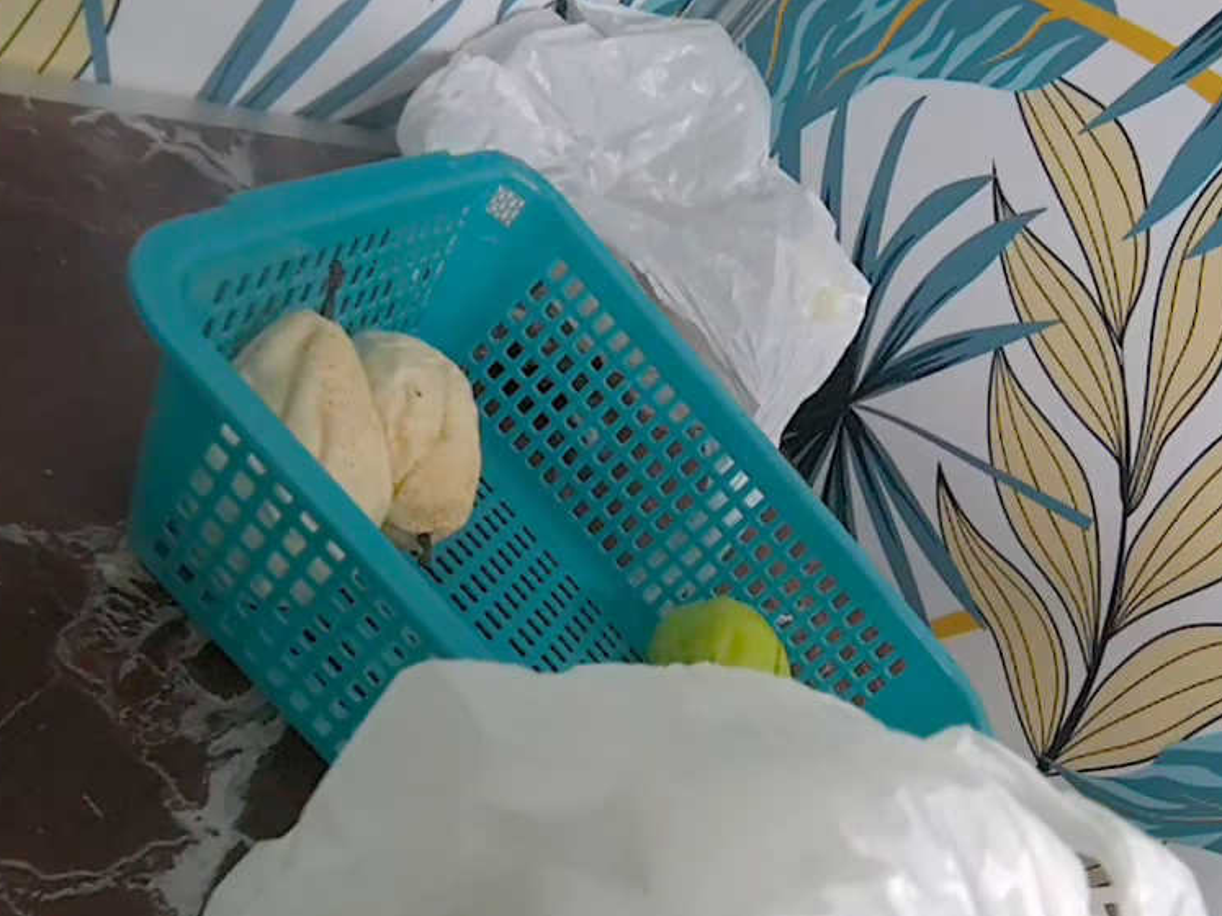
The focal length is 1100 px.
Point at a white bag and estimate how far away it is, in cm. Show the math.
Location: (627, 102)
Opposite edges: (487, 29), (860, 323)
Apparent span = √((860 - 487)² + (323 - 29)²) = 475 px
Actual span ≈ 28.5 cm
Depth = focal length × actual span / apparent span = 1100 × 28.5 / 475 = 66.0 cm
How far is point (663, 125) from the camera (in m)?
0.680
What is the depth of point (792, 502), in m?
0.533
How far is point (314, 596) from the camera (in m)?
0.330
